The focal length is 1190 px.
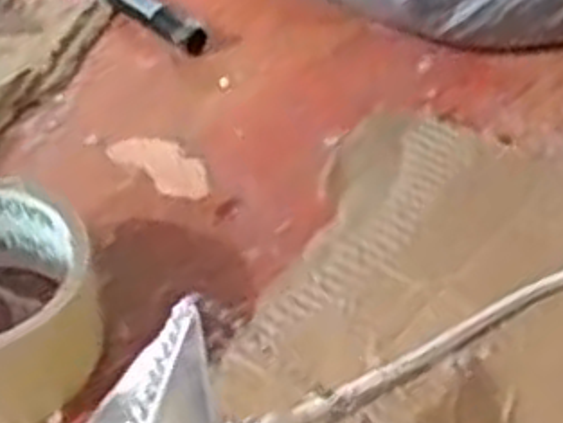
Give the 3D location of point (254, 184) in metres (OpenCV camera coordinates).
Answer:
(-0.011, -0.011, 0.489)

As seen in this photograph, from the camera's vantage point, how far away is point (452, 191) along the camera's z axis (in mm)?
480

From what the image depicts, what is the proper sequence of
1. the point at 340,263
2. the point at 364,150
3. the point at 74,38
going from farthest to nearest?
the point at 74,38 → the point at 364,150 → the point at 340,263

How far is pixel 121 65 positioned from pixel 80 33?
0.03 meters

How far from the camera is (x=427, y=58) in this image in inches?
21.95

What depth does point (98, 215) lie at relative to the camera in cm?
47.5

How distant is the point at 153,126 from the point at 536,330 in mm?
195

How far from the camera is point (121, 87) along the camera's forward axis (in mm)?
538

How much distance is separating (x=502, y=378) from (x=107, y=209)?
0.571ft

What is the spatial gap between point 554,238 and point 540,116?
8.2cm

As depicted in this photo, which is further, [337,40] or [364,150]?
[337,40]

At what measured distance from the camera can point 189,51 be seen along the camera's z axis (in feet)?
1.84

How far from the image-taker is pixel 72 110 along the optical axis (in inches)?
20.74

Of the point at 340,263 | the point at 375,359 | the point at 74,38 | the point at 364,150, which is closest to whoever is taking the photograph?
the point at 375,359

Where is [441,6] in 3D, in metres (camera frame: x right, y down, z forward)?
(0.070, -0.090, 0.521)

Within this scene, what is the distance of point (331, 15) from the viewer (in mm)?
591

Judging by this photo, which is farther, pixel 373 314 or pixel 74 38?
pixel 74 38

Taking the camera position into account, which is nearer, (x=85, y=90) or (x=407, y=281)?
(x=407, y=281)

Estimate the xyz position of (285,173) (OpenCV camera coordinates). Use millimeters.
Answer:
(2, -16, 494)

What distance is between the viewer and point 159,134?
51.6 centimetres

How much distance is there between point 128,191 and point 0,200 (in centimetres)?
6.5

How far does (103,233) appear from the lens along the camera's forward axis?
1.534ft

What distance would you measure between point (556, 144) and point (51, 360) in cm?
23.4
